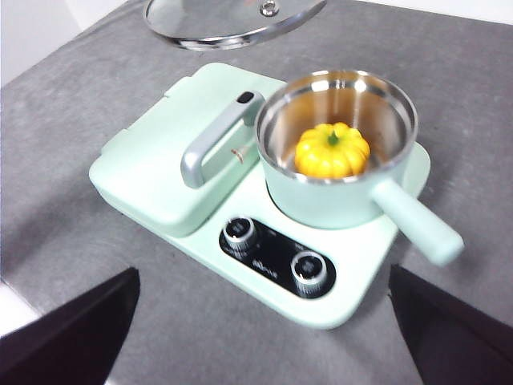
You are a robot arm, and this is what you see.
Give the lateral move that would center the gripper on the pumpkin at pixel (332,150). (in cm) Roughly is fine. 7 cm to the right.
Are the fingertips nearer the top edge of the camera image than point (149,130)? No.
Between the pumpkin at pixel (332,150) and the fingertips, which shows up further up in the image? The pumpkin at pixel (332,150).
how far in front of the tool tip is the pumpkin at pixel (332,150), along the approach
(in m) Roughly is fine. 0.26 m.
